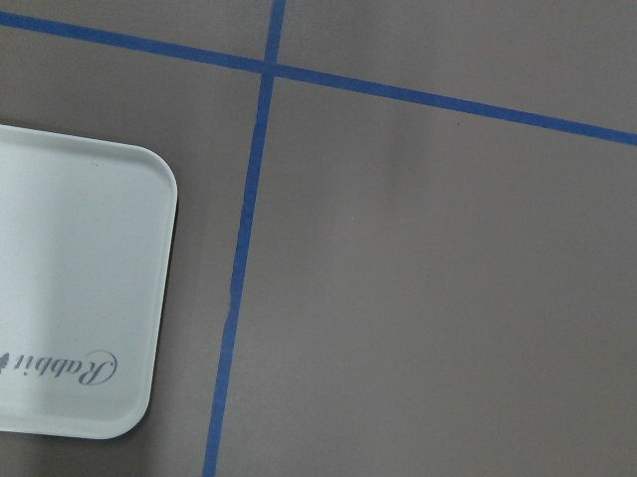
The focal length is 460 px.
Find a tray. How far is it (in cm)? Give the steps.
Pixel: (90, 204)
Endpoints: (88, 139), (88, 437)
Size in pixels = 437 - 139 = 298 px
Physical size ≈ 23.0 cm
Depth = focal length × physical size / size in pixels = 460 × 23.0 / 298 = 35.5 cm
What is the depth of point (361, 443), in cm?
38.8
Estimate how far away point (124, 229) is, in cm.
35.5
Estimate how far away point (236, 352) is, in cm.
37.2
